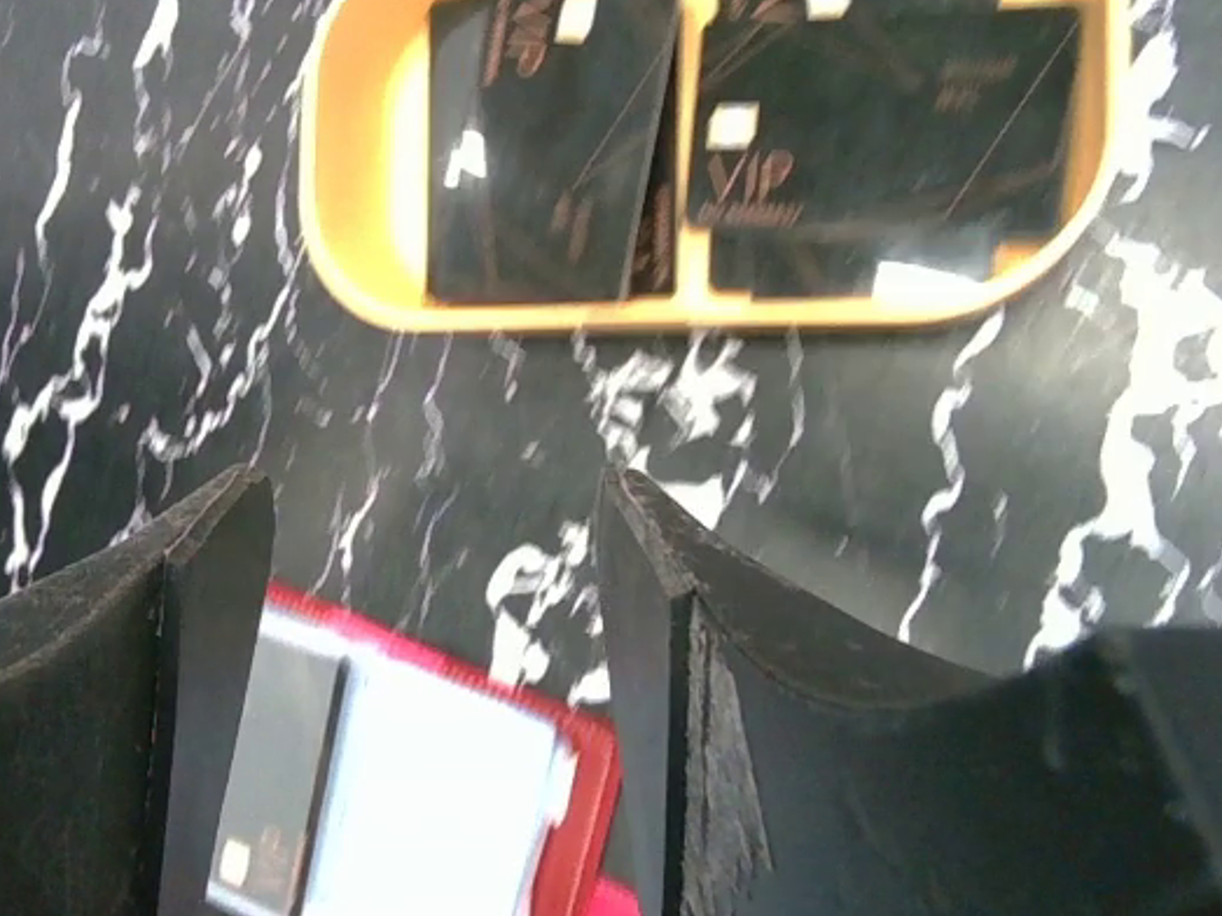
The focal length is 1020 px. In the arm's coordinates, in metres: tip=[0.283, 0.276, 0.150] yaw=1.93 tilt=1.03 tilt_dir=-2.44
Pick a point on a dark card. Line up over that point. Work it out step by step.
Dark card: pixel (882, 125)
Spot straight below the gripper: (692, 463)
Error right in the picture ≈ 0.051 m
Error up in the picture ≈ 0.080 m
Picture right, in the arm's axes = (cos(yaw), sin(yaw)) = (cos(1.93), sin(1.93)) = (-0.352, 0.936)
Picture up, in the arm's axes = (-sin(yaw), cos(yaw)) = (-0.936, -0.352)
Move = error right * picture right + error up * picture up = 0.051 * (-0.352, 0.936) + 0.080 * (-0.936, -0.352) = (-0.093, 0.020) m
Target = tip + move = (0.283, 0.276) + (-0.093, 0.020) = (0.190, 0.296) m
Length of the move = sqrt((-0.093)^2 + 0.020^2) = 0.095 m
Lined up to begin with (within 0.02 m)? 0.095 >= 0.02, so no
